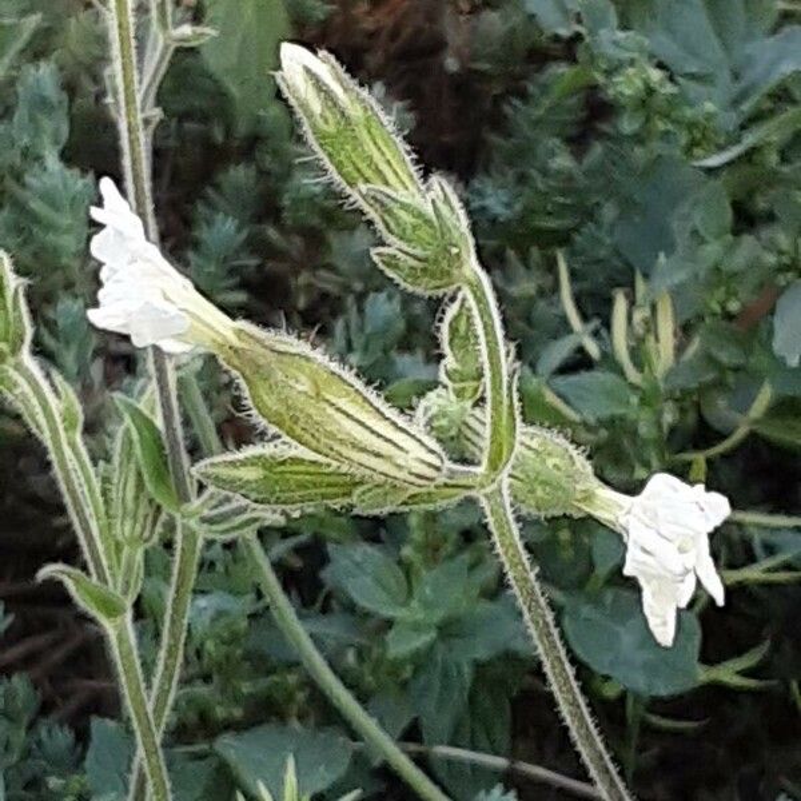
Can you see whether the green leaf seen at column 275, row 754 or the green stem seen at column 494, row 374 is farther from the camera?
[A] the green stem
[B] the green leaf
B

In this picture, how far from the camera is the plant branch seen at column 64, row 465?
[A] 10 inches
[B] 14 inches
A

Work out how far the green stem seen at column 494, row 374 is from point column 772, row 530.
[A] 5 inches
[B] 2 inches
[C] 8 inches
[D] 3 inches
D

